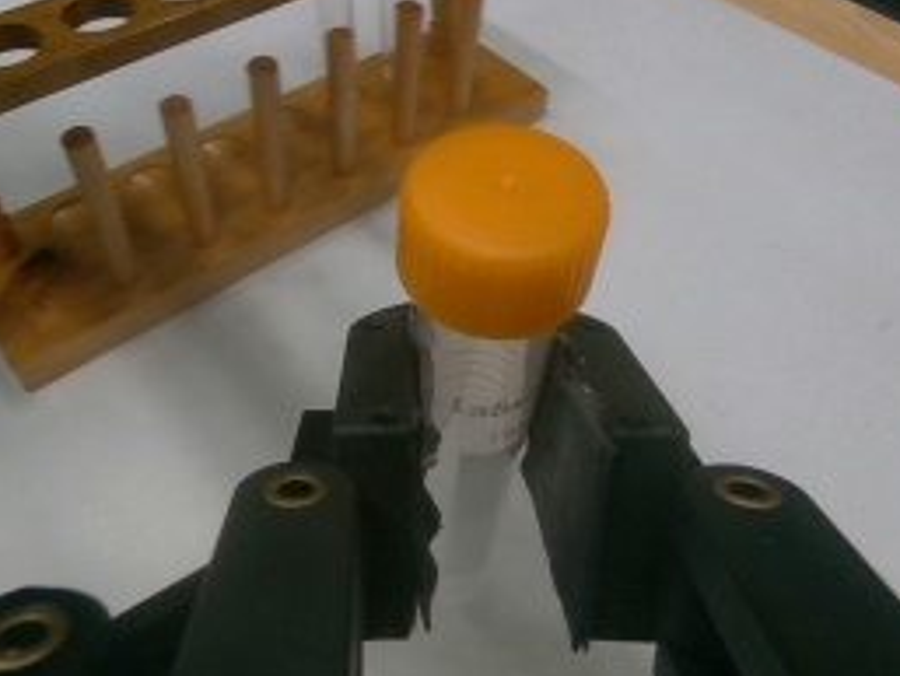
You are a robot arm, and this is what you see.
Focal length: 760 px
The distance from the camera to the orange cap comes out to 0.06 m.
